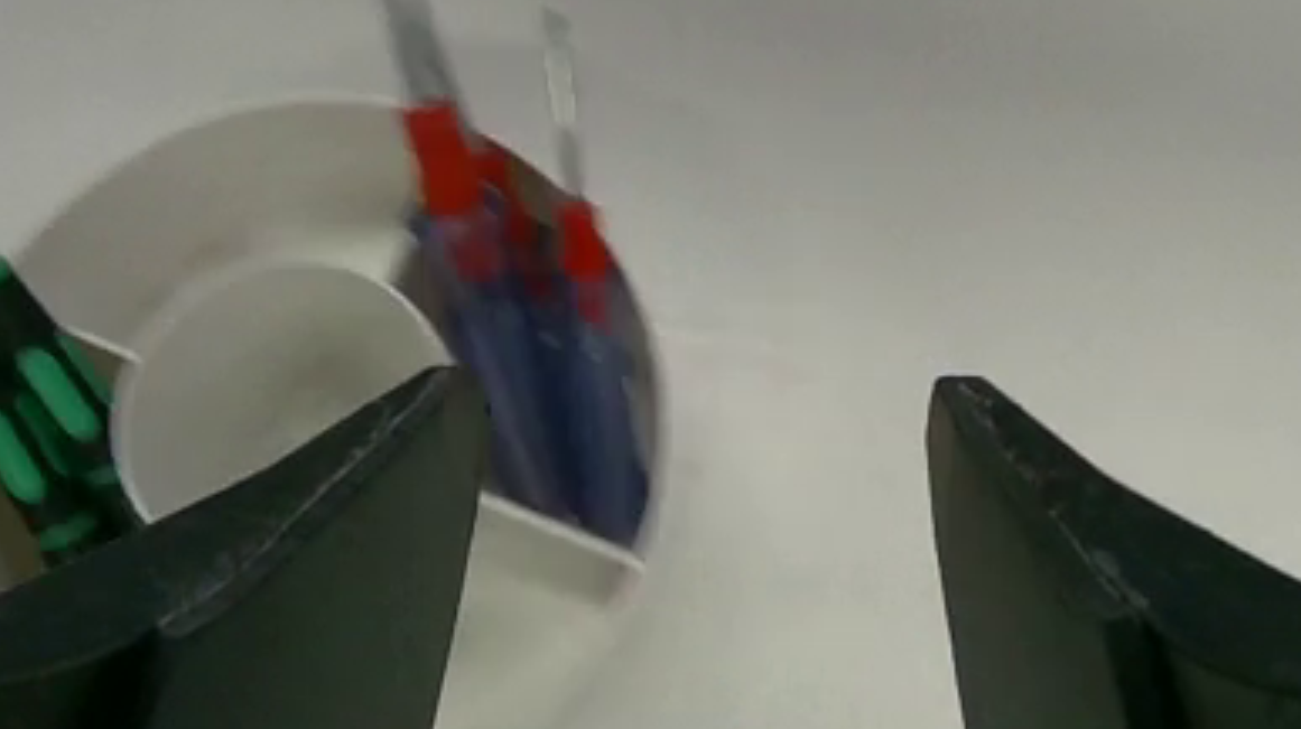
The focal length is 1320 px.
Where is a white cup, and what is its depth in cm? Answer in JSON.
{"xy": [263, 354], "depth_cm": 25.9}
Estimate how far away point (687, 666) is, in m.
0.350
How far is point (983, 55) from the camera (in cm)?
40.8
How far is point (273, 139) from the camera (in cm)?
31.2
